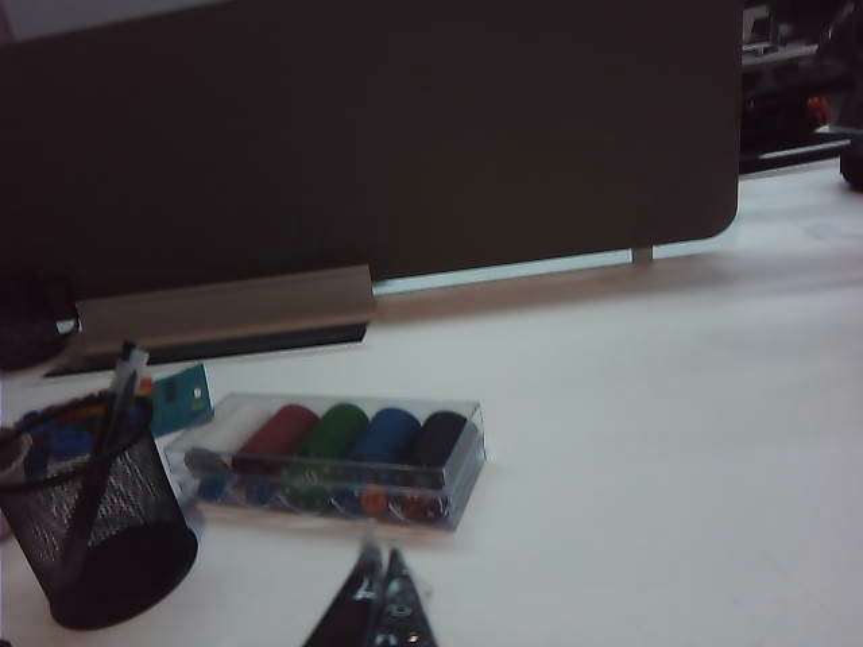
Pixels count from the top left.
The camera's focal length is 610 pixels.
To line up with the pen container at 101,533, the gripper must shift left.
Counting only the direction the gripper points, the pen container at 101,533 is ahead of the jaw tips by 6.0 in.
